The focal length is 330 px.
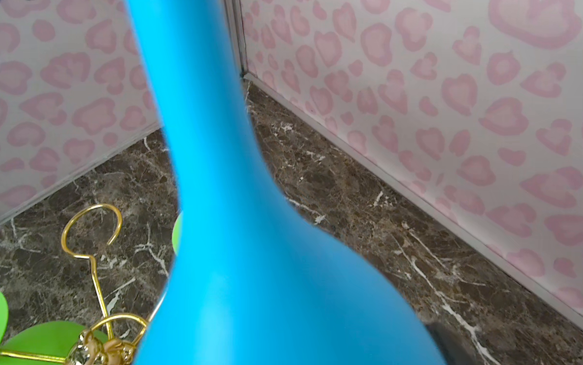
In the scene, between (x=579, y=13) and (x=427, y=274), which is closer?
(x=579, y=13)

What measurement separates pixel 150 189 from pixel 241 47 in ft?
1.39

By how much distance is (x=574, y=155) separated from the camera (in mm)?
426

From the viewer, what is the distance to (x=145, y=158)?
731mm

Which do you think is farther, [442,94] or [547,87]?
[442,94]

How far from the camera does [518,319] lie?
1.765 ft

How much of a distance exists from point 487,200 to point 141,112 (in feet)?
2.54

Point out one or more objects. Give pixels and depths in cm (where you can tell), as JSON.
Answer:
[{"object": "wine glass", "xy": [239, 318]}, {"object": "rack", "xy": [98, 351], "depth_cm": 8.1}]

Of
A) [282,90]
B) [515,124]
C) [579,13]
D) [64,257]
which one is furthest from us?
[282,90]

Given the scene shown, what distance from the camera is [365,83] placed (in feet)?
2.05

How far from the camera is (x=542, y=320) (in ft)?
1.76

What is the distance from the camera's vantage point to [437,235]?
0.62 metres

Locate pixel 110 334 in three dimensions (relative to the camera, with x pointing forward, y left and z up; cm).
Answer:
(26.3, 13.8, -10.8)

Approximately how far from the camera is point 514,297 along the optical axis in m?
0.56

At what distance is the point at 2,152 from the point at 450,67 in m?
0.83

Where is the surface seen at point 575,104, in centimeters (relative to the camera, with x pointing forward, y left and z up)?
(39.3, -35.4, 9.2)

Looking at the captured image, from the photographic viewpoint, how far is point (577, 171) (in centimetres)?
43.5

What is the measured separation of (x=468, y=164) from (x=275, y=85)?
1.662ft
